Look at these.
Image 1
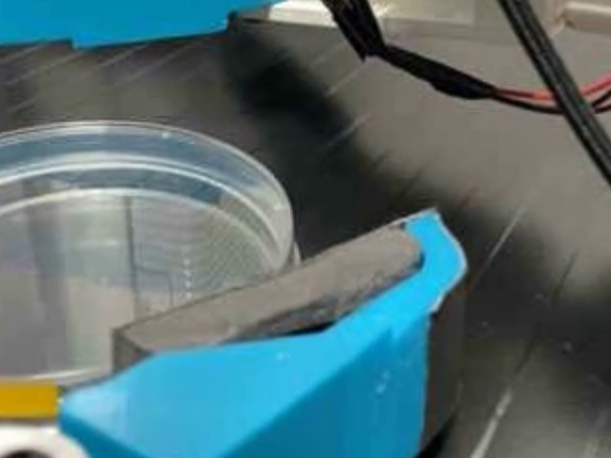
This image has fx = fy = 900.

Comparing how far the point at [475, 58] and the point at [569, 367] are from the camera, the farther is the point at [475, 58].
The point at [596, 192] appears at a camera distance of 24.4 cm.
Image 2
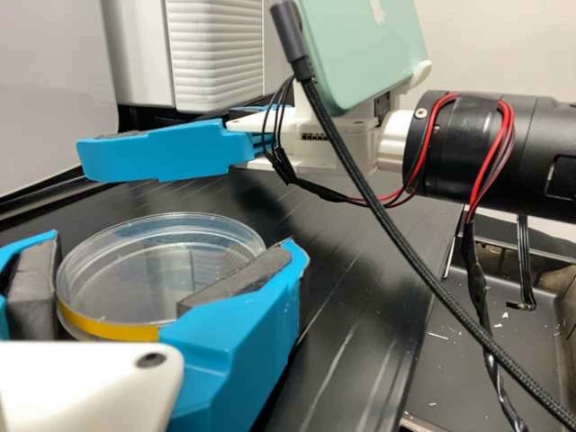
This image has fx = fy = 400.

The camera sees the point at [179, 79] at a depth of 36.1 cm.
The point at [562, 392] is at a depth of 32.3 cm.
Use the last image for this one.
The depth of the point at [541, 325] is 39.3 cm.
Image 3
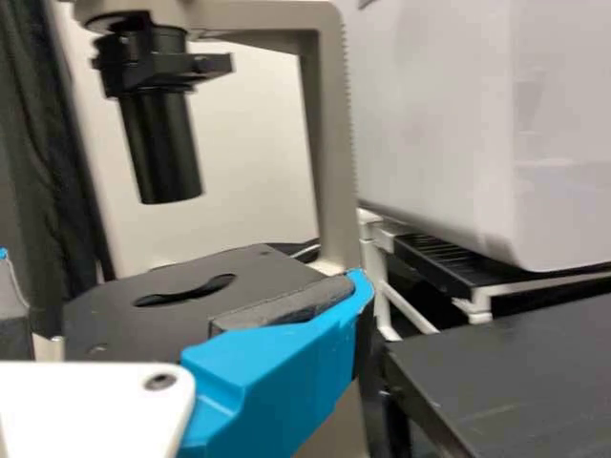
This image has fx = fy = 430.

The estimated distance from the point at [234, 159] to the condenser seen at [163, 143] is 66.1 cm.
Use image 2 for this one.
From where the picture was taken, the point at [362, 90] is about 16.2 cm away.
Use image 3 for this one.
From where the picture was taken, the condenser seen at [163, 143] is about 27.3 cm away.
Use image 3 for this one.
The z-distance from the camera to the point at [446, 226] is 38.5 cm.
